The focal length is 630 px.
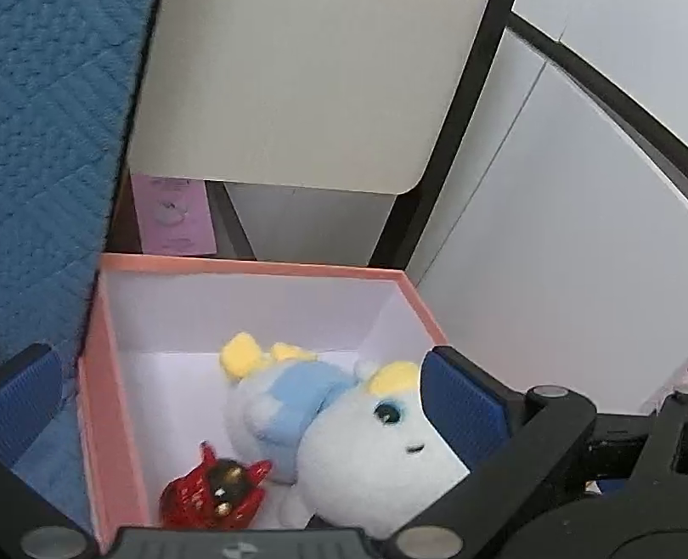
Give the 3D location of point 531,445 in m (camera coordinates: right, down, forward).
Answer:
(0.028, 0.024, 0.089)

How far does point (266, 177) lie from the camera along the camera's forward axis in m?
0.542

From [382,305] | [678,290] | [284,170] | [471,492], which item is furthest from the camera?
[382,305]

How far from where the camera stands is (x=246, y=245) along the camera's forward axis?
122.1 cm

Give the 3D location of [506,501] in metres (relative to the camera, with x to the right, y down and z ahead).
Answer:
(0.021, 0.028, 0.074)

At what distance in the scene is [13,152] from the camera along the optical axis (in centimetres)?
36.9

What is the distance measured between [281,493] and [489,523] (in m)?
0.472

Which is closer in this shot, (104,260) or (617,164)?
(104,260)

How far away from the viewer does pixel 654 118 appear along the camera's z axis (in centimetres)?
53.8

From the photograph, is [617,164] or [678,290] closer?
[678,290]

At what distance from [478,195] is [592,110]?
197mm

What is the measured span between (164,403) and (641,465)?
1.658 feet

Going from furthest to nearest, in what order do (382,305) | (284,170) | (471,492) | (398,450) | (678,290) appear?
1. (382,305)
2. (284,170)
3. (678,290)
4. (398,450)
5. (471,492)

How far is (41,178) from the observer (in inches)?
15.18

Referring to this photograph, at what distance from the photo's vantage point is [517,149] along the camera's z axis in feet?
2.262

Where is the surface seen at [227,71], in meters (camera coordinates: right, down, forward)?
(-0.087, -0.157, 0.462)

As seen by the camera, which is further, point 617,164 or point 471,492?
point 617,164

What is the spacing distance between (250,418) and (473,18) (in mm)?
397

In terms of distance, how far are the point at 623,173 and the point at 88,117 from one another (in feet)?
1.495

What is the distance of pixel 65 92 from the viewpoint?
35.6cm

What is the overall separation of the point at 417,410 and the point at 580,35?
445 mm

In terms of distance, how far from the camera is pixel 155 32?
41.2 cm

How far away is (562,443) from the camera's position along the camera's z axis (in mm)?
89
